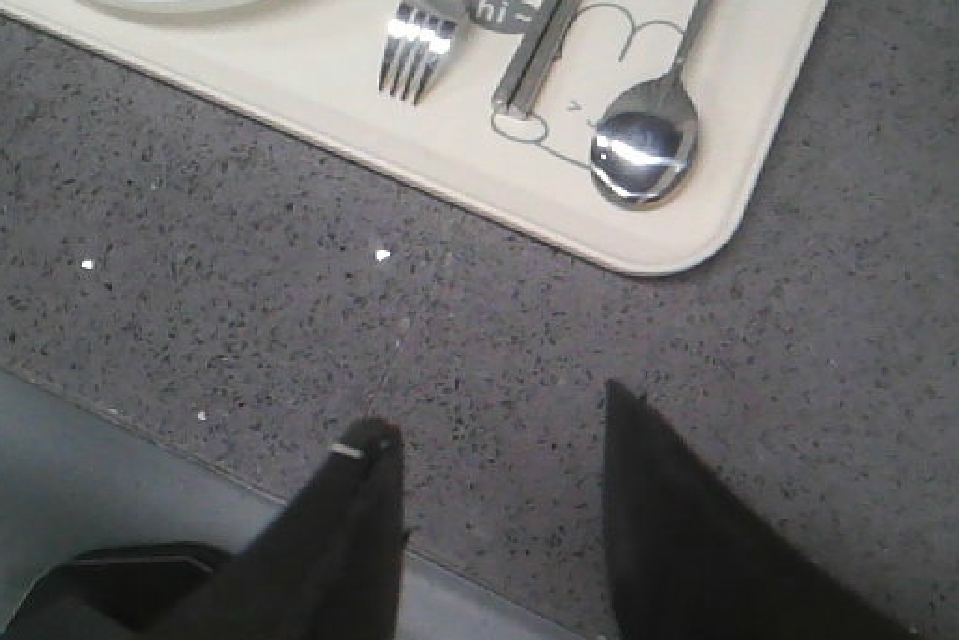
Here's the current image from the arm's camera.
Operator: Verify: TCP axis passes within 2 centimeters of the fork at (431, 15).
a) No b) Yes
Robot: a) No
Operator: how much to nudge the hand left or right for the oval-bowled silver spoon at (642, 146)
a) 4.9 centimeters left b) 4.9 centimeters right
Robot: b) 4.9 centimeters right
Operator: L/R offset to the tray at (291, 58) from the tips?
a) 8.1 centimeters left b) 8.1 centimeters right
Robot: a) 8.1 centimeters left
Operator: What is the projected distance from the fingertips to the oval-bowled silver spoon at (642, 146) along the approach direction?
a) 21.8 centimeters b) 32.8 centimeters
Robot: a) 21.8 centimeters
Operator: After going 20 centimeters forward, am I still short of the tray at (291, 58)?
a) No b) Yes
Robot: b) Yes
Operator: how far ahead along the gripper direction is the fork at (431, 15)
a) 16.0 centimeters b) 25.8 centimeters
Robot: b) 25.8 centimeters
